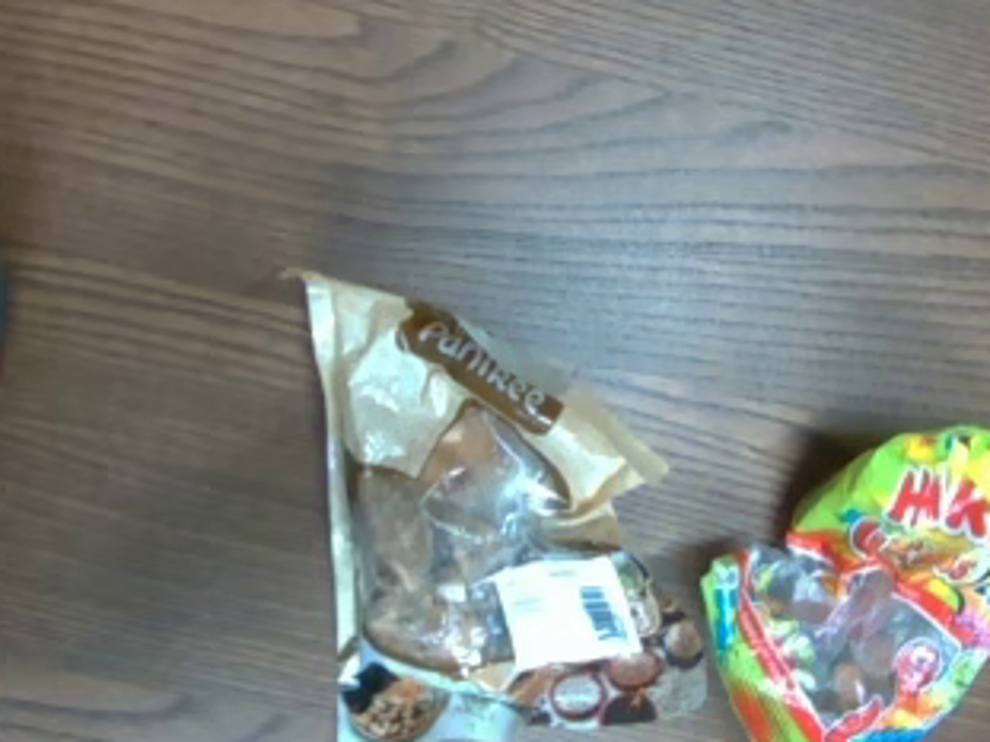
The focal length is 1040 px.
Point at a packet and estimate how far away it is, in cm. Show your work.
Pixel: (857, 622)
Endpoints: (793, 530), (969, 686)
Span in pixels = sqrt((969 - 793)^2 + (686 - 530)^2) = 235 px
Physical span: about 9.4 cm
Depth = focal length * physical span / span in pixels = 1040 * 9.4 / 235 = 41.6 cm
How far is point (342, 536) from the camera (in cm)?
41.7
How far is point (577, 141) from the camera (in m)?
0.434
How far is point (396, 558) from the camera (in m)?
0.396
